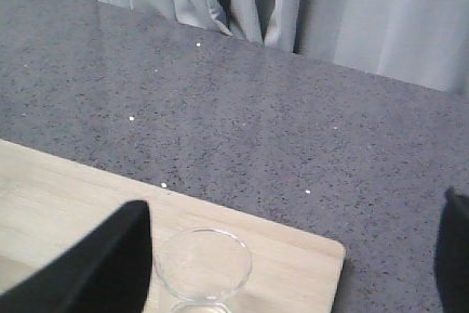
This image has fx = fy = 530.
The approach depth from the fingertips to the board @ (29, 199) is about 22.8 centimeters.
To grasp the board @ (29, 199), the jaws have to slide left.
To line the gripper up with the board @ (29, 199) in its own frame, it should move 18.9 centimeters left and 13.3 centimeters down.
